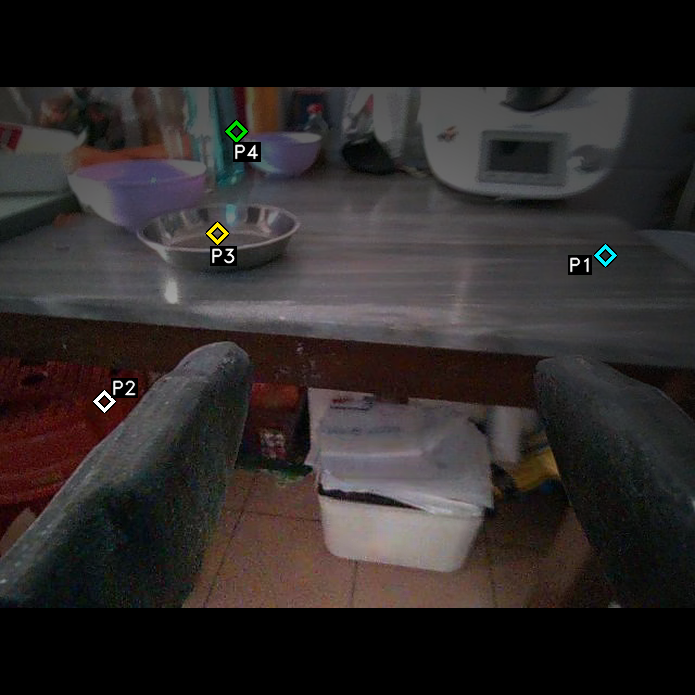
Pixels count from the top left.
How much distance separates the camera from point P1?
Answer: It's 0.462 m away.
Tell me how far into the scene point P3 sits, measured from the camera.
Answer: Roughly 0.482 m.
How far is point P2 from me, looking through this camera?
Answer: It's roughly 0.674 m from the lens.
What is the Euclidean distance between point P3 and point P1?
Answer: 0.418 m
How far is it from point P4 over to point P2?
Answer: About 0.476 m, straight-line.
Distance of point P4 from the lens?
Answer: About 0.710 m.
